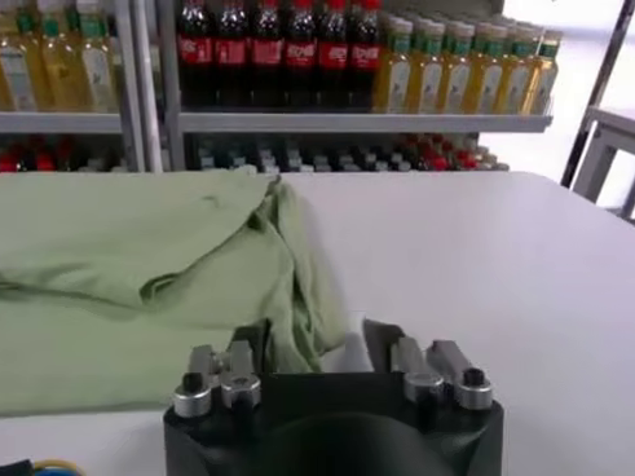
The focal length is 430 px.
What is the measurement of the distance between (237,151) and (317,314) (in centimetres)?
96.1

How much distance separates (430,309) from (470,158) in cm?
92.6

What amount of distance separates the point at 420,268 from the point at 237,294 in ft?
0.44

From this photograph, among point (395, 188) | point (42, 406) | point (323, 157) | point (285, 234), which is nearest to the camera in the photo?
point (42, 406)

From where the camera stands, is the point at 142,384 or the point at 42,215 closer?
the point at 142,384

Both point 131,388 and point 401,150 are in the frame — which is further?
point 401,150

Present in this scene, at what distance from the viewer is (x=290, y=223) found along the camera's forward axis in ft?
1.07

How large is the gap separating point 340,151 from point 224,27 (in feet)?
1.55

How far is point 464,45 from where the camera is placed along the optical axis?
953mm

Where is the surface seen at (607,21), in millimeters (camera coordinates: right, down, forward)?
(1046, -782, 1568)

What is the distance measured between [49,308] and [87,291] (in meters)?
0.02

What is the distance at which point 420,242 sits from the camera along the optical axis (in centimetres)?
34.3

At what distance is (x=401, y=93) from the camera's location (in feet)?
3.21

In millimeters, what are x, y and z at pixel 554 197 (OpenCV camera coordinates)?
(241, -41, 440)

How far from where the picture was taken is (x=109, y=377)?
0.20 m

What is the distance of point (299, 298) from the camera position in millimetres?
263

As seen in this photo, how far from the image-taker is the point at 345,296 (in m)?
0.28

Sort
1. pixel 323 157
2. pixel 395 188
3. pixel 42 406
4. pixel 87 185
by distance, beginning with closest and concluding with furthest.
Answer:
pixel 42 406
pixel 87 185
pixel 395 188
pixel 323 157

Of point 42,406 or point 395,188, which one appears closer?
point 42,406

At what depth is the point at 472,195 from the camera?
16.93 inches

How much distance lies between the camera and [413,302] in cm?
27.7

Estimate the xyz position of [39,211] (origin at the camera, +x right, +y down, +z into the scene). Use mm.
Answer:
(-220, -21, 332)

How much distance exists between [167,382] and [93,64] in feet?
2.70
